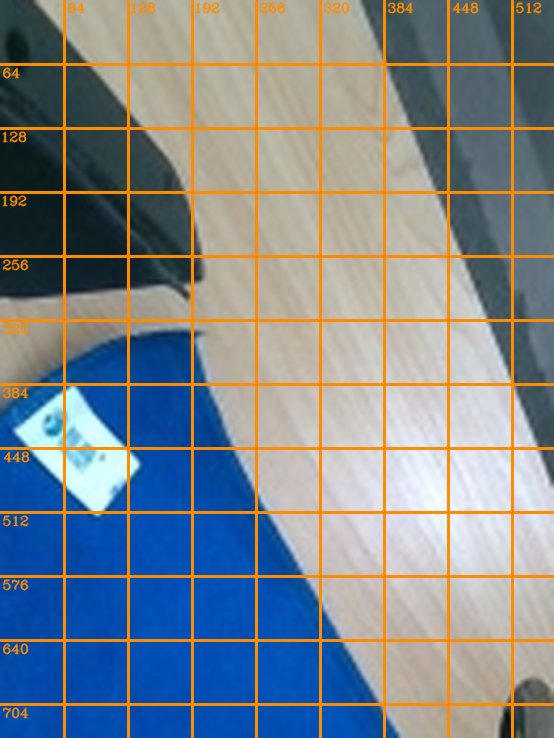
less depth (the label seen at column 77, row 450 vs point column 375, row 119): label seen at column 77, row 450
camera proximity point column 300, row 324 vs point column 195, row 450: point column 195, row 450
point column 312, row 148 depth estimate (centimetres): 34.1
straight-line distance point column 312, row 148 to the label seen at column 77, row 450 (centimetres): 14.9
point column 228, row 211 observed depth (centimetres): 30.9
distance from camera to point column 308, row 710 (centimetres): 30.1
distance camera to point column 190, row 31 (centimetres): 30.8
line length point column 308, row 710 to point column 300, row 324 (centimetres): 13.4
